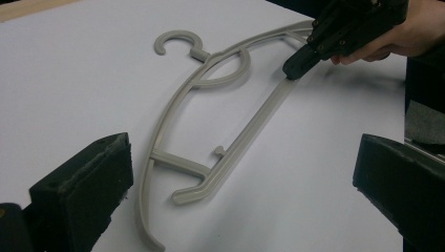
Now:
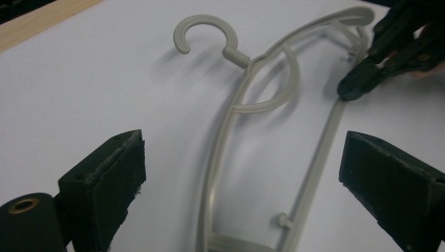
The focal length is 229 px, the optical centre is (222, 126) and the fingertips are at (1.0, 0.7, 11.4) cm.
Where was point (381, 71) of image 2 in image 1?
[316, 54]
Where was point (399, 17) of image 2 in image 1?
[329, 15]
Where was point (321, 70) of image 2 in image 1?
[273, 62]
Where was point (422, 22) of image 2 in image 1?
[347, 21]
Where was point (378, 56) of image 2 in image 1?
[314, 43]
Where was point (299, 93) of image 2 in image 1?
[250, 75]
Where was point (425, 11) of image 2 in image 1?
[347, 10]
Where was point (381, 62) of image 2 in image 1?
[316, 48]
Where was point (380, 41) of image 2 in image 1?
[316, 32]
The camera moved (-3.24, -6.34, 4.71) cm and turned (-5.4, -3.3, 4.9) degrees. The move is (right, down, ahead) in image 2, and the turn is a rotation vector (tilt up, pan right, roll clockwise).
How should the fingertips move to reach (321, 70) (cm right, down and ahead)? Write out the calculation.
Match in image 1: (273, 62)
Lens distortion: small
Without the rotation = (273, 62) rotated by (5.4, 3.3, -4.9) degrees = (282, 32)
Shift in x = 282 - 321 = -39 px
Pixels from centre = 282 - 222 = 60 px
Depth = (focal length × move right - pixels from centre × move ahead) / shift = (229 × (-3.24) - 60 × 4.71) / (-39) = (-741.96 - 282.6) / (-39) = -1024.56 / (-39) = 26.3 cm
Right of the camera = (x - centre x) × depth / focal length = (321 - 222) × 26.3 / 229 = 11.4 cm
Down from the camera = (y - centre y) × depth / focal length = (70 - 126) × 26.3 / 229 = -6.4 cm
From the fingertips = (right, down, depth) - fingertips = (11.4, -6.4, 26.3) - (1.0, 0.7, 11.4) = (10.4, -7.1, 14.9) cm
Between the fingers? no
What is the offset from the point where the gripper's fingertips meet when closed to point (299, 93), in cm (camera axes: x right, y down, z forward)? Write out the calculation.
Match in image 1: (250, 75)
Lens distortion: small
Without the rotation = (250, 75) rotated by (5.4, 3.3, -4.9) degrees = (259, 48)
Shift in y = 48 - 93 = -45 px
Pixels from centre = 48 - 126 = -78 px
Depth = (focal length × move down - pixels from centre × move ahead) / shift = (229 × (-6.34) - (-78) × 4.71) / (-45) = (-1451.86 - (-367.38)) / (-45) = -1084.48 / (-45) = 24.1 cm
Right of the camera = (x - centre x) × depth / focal length = (299 - 222) × 24.1 / 229 = 8.1 cm
Down from the camera = (y - centre y) × depth / focal length = (93 - 126) × 24.1 / 229 = -3.5 cm
From the fingertips = (right, down, depth) - fingertips = (8.1, -3.5, 24.1) - (1.0, 0.7, 11.4) = (7.1, -4.2, 12.7) cm
Between the fingers? no
